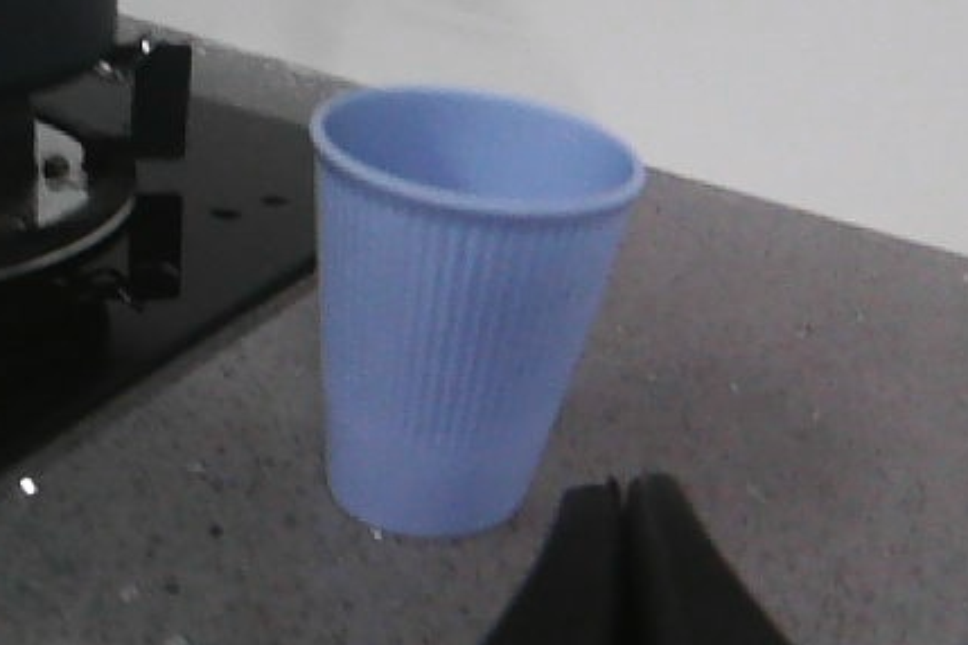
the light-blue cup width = 7 cm.
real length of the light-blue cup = 12 cm.
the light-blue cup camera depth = 23 cm.
